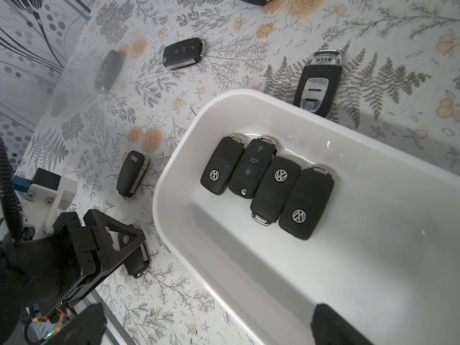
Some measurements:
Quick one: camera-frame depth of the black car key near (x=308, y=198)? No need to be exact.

About 21 centimeters.

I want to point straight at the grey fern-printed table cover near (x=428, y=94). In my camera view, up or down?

Go up.

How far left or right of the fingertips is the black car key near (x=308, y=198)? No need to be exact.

10 centimeters to the right or so.

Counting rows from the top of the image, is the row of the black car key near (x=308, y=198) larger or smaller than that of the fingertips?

The row number is smaller for the black car key near (x=308, y=198).

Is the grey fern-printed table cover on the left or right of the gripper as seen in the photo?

Right for the grey fern-printed table cover.

